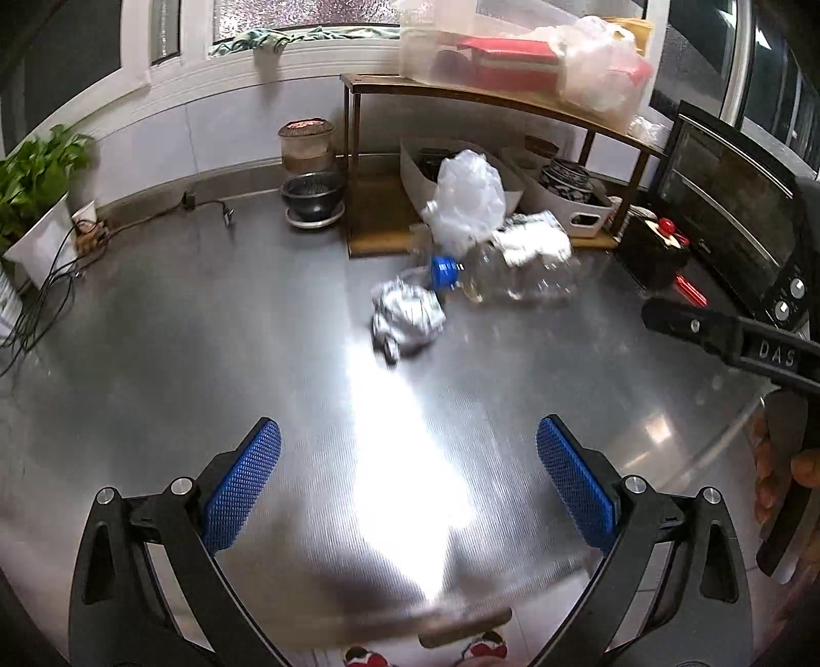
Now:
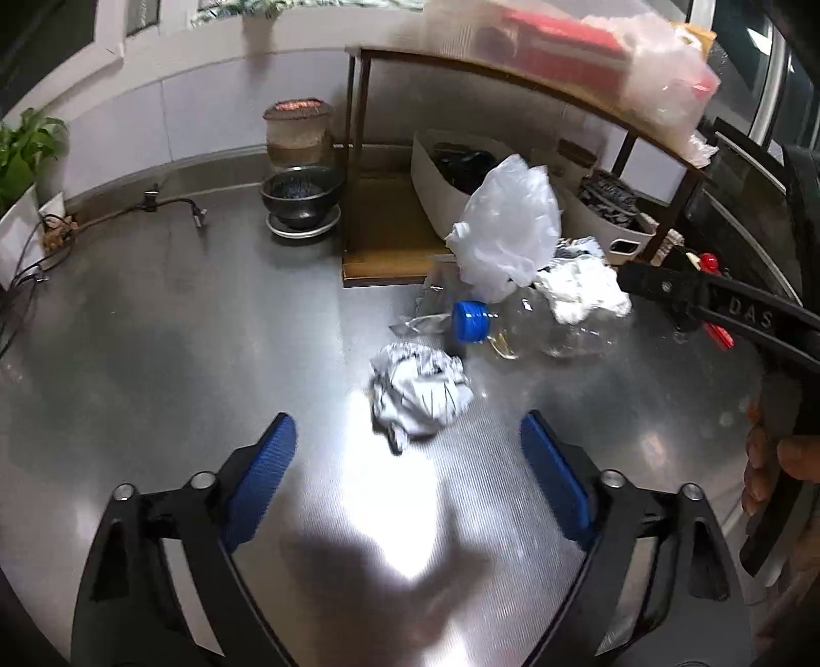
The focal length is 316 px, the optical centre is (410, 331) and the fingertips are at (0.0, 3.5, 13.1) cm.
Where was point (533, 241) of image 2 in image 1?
[483, 208]
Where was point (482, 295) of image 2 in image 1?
[450, 252]
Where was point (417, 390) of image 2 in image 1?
[402, 307]
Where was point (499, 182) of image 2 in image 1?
[451, 168]
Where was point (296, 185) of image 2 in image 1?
[308, 187]
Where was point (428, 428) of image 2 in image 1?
[412, 338]
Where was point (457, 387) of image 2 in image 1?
[433, 309]
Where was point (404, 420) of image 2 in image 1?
[394, 332]
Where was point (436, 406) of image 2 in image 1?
[415, 316]
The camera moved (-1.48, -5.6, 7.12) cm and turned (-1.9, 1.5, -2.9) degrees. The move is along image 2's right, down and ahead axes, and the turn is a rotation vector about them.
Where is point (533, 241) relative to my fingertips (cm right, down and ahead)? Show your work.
Match in image 1: (483, 208)
Lens distortion: small
Corrected for the turn = (483, 208) rotated by (1.9, -1.5, 2.9) degrees = (482, 200)
Shift in x = 482 − 533 = -51 px
Pixels from centre = 482 − 410 = 72 px
Depth = (focal length × move right − pixels from centre × move ahead) / shift = (316 × (-1.48) − 72 × 7.12) / (-51) = (-467.68 − 512.64) / (-51) = -980.32 / (-51) = 19.2 cm
Right of the camera ≈ 8.2 cm
Down from the camera ≈ -6.0 cm
From the fingertips = (right, down, depth) − fingertips = (8.2, -6.0, 19.2) − (0.0, 3.5, 13.1) = (8.2, -9.5, 6.1) cm
Between the fingers? no
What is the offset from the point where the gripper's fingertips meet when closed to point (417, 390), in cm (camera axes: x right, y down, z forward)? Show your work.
Match in image 1: (402, 307)
Lens distortion: small
Corrected for the turn = (402, 307) rotated by (1.9, -1.5, 2.9) degrees = (395, 296)
Shift in y = 296 − 390 = -94 px
Pixels from centre = 296 − 331 = -35 px
Depth = (focal length × move down − pixels from centre × move ahead) / shift = (316 × (-5.6) − (-35) × 7.12) / (-94) = (-1769.6 − (-249.2)) / (-94) = -1520.4 / (-94) = 16.2 cm
Right of the camera = (x − centre x) × depth / focal length = (417 − 410) × 16.2 / 316 = 0.4 cm
Down from the camera = (y − centre y) × depth / focal length = (390 − 331) × 16.2 / 316 = 3.0 cm
From the fingertips = (right, down, depth) − fingertips = (0.4, 3.0, 16.2) − (0.0, 3.5, 13.1) = (0.4, -0.5, 3.1) cm
Between the fingers? no
